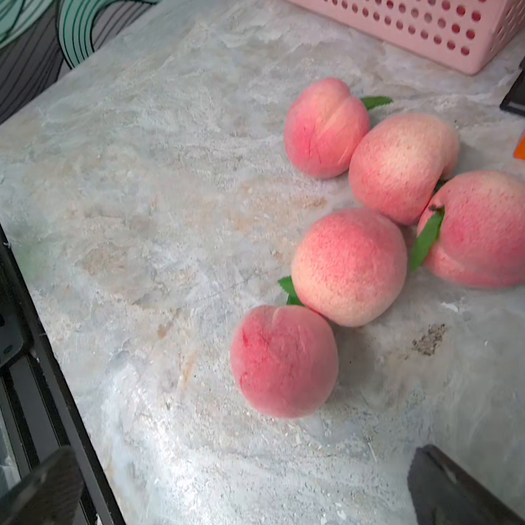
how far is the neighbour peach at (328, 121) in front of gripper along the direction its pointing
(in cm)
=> ~23.0 cm
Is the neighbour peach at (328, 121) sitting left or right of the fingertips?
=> right
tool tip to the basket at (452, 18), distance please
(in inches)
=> ~15.3 in
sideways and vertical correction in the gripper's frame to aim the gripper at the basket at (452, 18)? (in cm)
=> 18.9 cm to the right / 14.3 cm up
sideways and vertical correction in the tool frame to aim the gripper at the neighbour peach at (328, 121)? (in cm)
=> 6.9 cm to the right / 6.8 cm up
